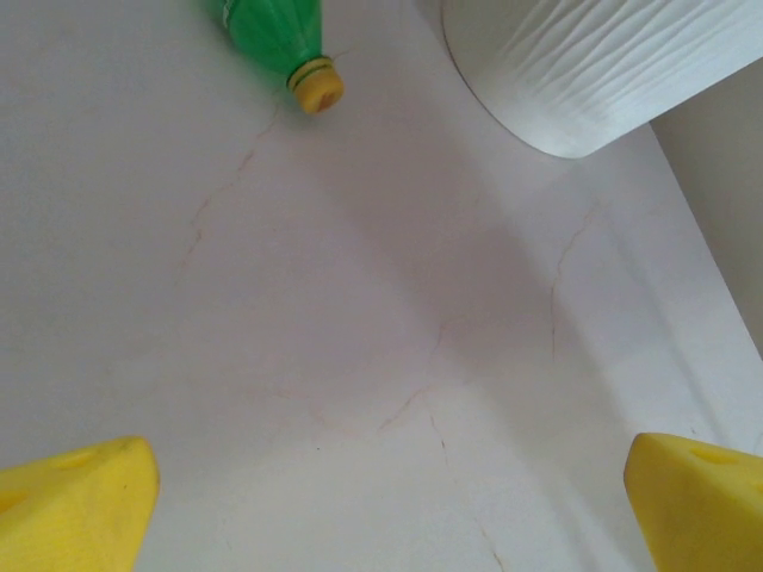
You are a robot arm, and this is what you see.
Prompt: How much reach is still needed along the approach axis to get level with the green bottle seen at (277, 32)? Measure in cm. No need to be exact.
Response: 24 cm

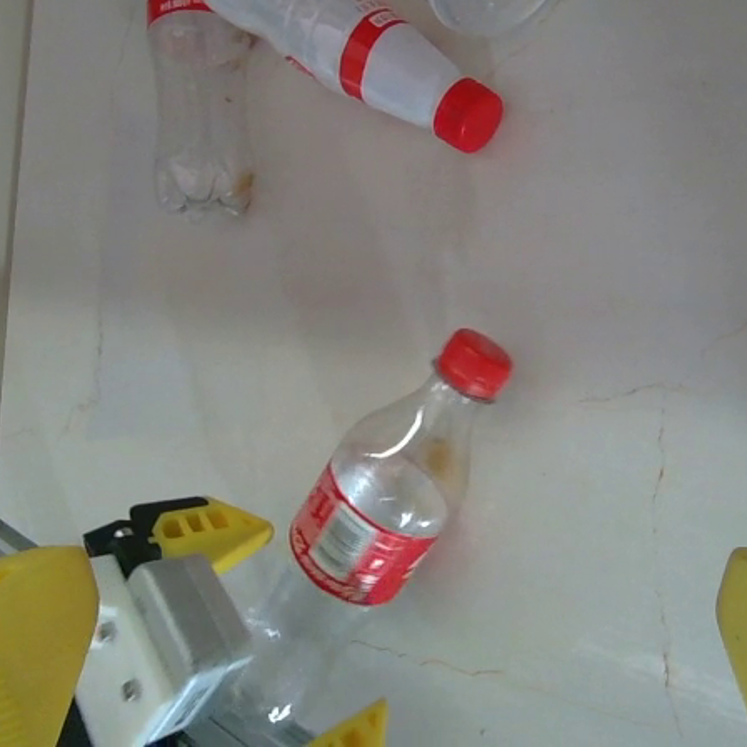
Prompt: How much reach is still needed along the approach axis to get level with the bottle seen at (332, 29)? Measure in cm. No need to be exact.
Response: 28 cm

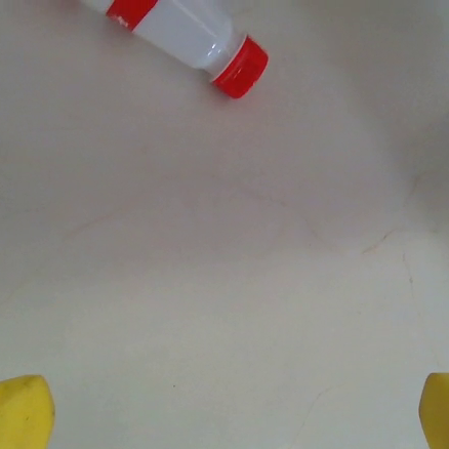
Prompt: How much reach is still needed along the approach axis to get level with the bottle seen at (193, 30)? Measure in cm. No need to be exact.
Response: 14 cm

